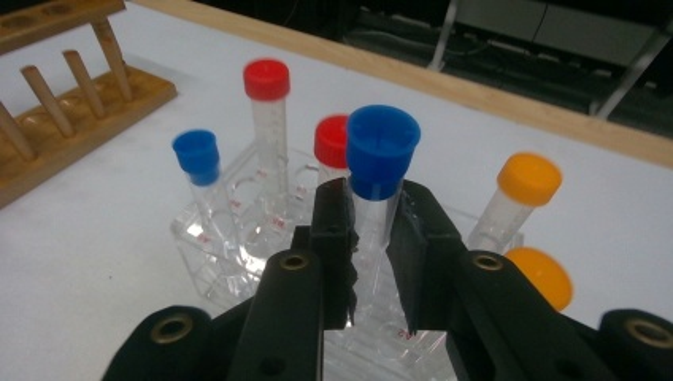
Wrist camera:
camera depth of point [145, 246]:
23.1 cm
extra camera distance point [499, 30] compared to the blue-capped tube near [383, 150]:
145.3 cm
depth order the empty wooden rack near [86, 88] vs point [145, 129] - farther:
Point [145, 129]
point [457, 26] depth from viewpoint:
189.3 cm
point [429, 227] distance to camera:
7.8 cm
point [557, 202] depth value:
29.0 cm
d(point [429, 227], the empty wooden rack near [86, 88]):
30.4 cm
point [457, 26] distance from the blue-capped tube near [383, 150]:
214.5 cm
